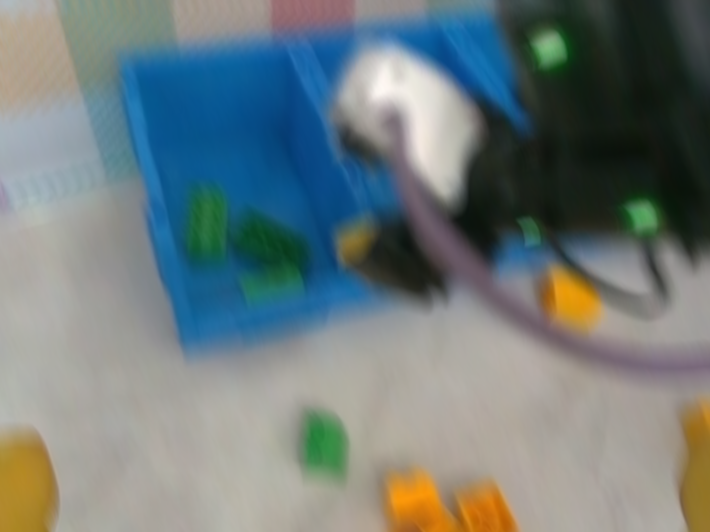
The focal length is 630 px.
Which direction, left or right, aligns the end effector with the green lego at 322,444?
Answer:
left
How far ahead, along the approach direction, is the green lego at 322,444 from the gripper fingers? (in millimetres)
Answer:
252
